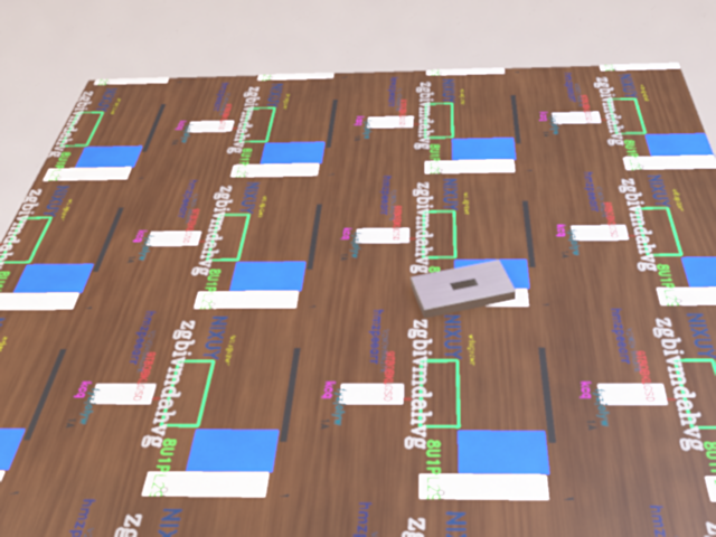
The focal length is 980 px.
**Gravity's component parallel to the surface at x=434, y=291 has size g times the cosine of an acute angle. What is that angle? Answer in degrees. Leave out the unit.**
90

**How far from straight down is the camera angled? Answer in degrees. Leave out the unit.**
50

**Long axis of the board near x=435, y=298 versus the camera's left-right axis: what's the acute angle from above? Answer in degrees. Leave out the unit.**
13

